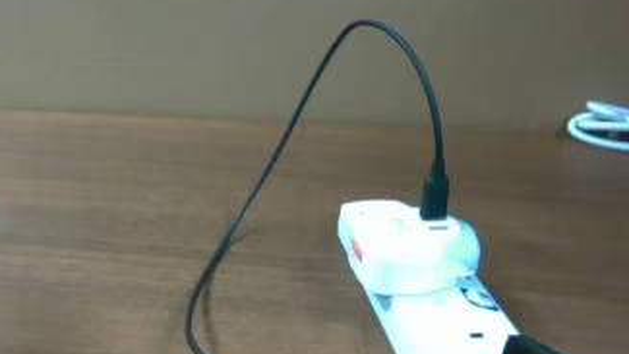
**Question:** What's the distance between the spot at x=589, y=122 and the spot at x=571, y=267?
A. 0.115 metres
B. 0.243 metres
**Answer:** B. 0.243 metres

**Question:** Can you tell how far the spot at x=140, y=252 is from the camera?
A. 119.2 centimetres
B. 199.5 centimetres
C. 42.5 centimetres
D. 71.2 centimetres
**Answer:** C. 42.5 centimetres

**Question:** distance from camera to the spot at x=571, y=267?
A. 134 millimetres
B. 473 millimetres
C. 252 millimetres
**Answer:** B. 473 millimetres

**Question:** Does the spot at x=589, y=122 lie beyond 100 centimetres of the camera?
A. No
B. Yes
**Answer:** A. No

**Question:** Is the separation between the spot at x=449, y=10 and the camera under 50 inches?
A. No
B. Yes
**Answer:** B. Yes

